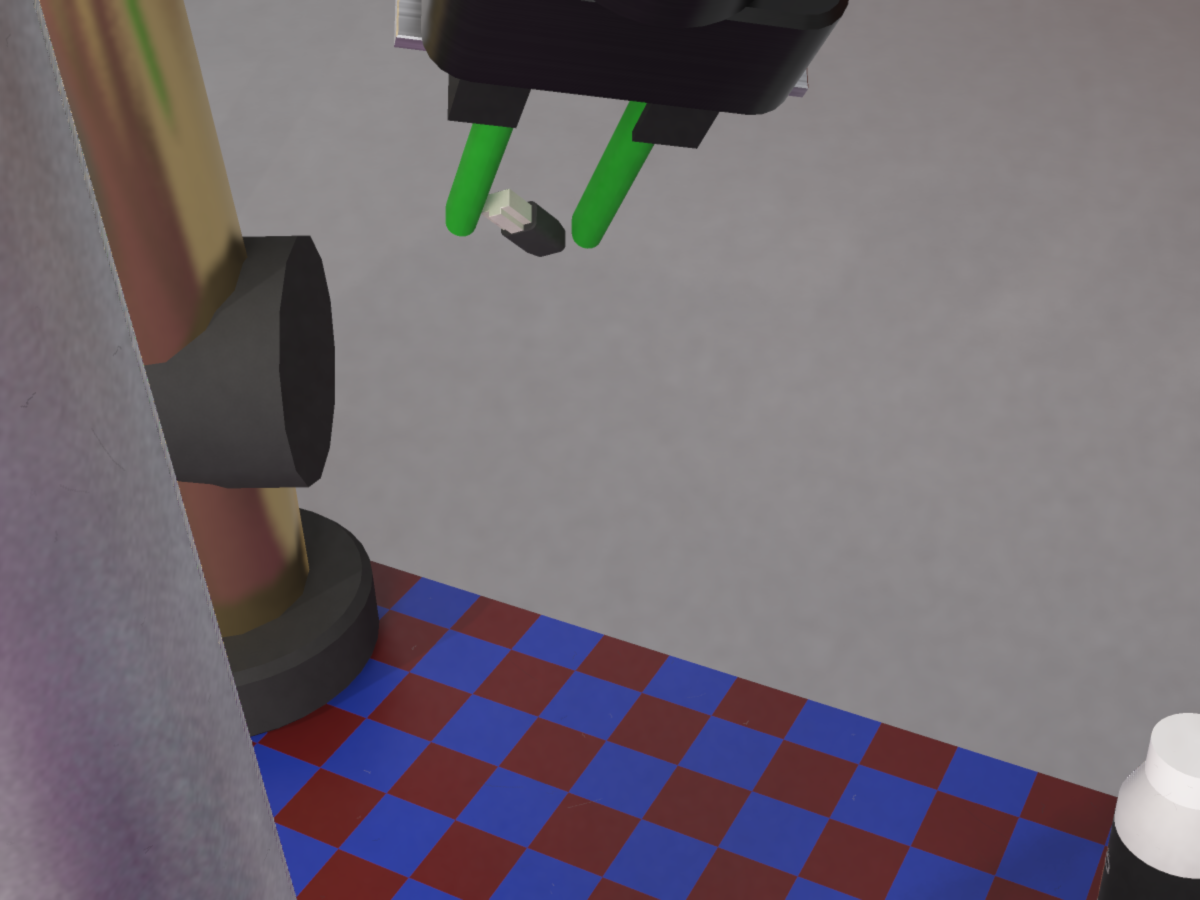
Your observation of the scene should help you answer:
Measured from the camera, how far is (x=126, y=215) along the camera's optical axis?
52.2 centimetres

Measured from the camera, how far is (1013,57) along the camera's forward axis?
3332mm

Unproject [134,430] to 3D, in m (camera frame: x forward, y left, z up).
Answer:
(0.108, 0.032, 0.001)

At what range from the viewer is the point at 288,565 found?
2.141ft

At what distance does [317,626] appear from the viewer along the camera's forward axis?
649mm

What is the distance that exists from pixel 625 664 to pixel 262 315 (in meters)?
0.221

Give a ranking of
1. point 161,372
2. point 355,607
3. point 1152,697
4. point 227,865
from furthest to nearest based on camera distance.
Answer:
point 1152,697 > point 355,607 > point 161,372 > point 227,865

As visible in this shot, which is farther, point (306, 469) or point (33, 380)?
point (306, 469)

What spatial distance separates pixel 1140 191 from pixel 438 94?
1403 mm

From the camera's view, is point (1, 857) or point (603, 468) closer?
point (1, 857)

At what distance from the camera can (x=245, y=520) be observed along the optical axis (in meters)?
0.623

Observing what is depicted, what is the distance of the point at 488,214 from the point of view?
0.544m

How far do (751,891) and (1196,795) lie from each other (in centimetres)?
16.2

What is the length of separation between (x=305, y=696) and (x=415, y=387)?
1640 mm

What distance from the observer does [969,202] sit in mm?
2733

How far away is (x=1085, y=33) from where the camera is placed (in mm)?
3444

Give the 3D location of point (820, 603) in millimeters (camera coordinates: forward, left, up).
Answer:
(1826, -255, -178)

